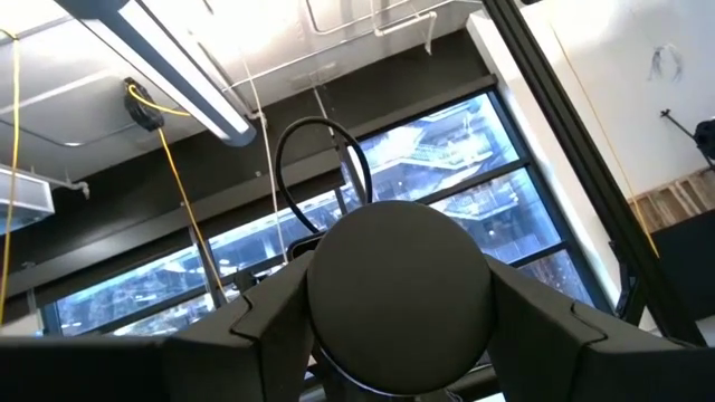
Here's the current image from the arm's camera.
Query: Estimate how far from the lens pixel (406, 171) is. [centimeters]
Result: 357.1 centimeters.
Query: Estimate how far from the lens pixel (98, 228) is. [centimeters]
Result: 339.6 centimeters.
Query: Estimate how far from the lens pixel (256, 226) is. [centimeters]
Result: 347.0 centimeters.
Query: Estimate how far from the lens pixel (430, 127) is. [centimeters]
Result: 362.0 centimeters.
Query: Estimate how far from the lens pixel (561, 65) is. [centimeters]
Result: 307.9 centimeters.
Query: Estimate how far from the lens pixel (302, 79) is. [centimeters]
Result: 342.2 centimeters.
